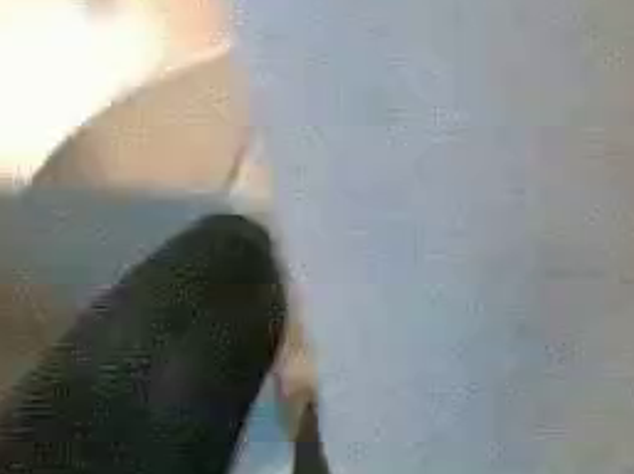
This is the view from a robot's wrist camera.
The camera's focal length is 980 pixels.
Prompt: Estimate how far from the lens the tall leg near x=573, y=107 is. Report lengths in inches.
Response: 1.9 in

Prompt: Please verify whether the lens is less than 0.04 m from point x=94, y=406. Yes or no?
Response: no

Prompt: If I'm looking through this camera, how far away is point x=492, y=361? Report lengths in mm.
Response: 60 mm

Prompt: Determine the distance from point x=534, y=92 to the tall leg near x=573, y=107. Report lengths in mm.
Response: 2 mm

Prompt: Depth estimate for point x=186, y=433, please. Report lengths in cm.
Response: 8.0 cm

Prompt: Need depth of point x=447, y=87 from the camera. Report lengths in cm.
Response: 4.9 cm

